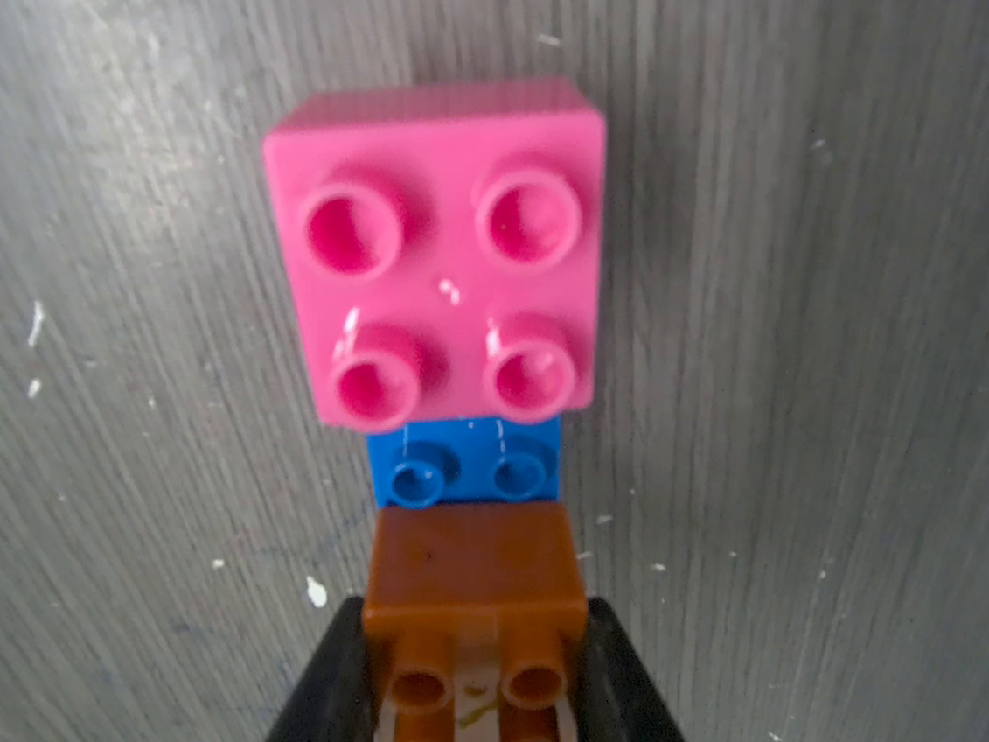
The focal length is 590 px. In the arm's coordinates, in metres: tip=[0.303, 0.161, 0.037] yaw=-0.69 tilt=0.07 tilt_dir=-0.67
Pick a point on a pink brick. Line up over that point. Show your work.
Pink brick: at (436, 190)
Spot straight below the gripper: (502, 625)
Error right in the picture ≈ -0.007 m
Error up in the picture ≈ 0.070 m
Picture right, in the arm's axes = (cos(yaw), sin(yaw)) = (cos(-0.69), sin(-0.69)) = (0.771, -0.637)
Picture up, in the arm's axes = (-sin(yaw), cos(yaw)) = (0.637, 0.771)
Move = error right * picture right + error up * picture up = -0.007 * (0.771, -0.637) + 0.070 * (0.637, 0.771) = (0.039, 0.058) m
Goal = tip + move = (0.303, 0.161) + (0.039, 0.058) = (0.342, 0.219) m
Length of the move = sqrt(0.039^2 + 0.058^2) = 0.070 m
Lined up before moving (within 0.02 m)? 0.070 >= 0.02, so no
